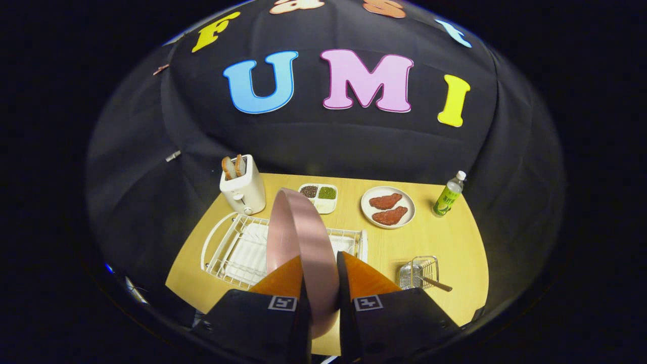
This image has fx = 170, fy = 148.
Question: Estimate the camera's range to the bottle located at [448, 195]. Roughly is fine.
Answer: 0.45 meters.

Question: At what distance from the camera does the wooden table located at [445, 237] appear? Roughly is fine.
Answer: 0.44 meters.

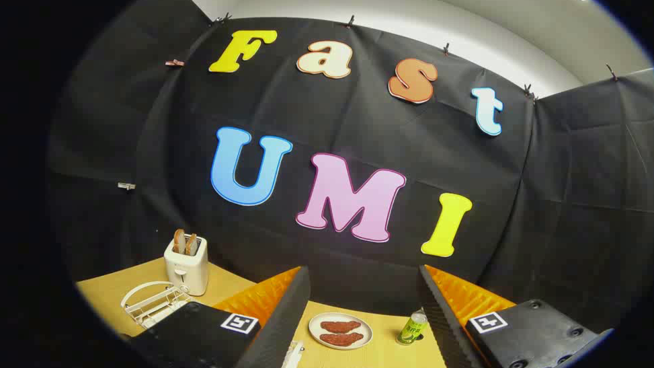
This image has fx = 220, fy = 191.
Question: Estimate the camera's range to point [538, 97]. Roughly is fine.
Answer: 0.71 meters.

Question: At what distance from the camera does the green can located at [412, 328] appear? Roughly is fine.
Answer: 0.47 meters.

